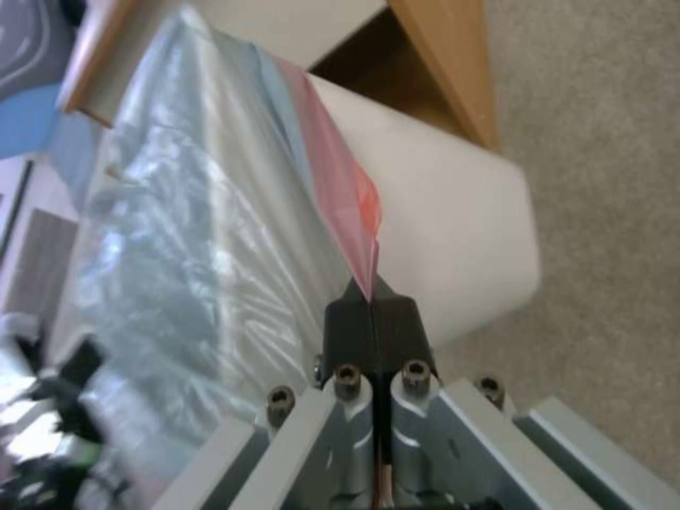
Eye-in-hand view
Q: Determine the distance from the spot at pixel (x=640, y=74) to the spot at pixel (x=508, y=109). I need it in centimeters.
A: 15.5 centimeters.
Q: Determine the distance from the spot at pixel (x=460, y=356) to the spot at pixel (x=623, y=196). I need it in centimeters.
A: 24.6 centimeters.
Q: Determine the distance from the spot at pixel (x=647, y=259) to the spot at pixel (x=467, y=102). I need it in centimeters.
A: 23.7 centimeters.
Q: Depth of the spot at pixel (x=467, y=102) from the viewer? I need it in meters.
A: 0.419 meters.
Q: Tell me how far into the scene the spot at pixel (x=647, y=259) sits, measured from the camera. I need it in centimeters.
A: 37.6 centimeters.
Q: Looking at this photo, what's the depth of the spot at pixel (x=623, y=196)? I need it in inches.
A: 16.1 inches.
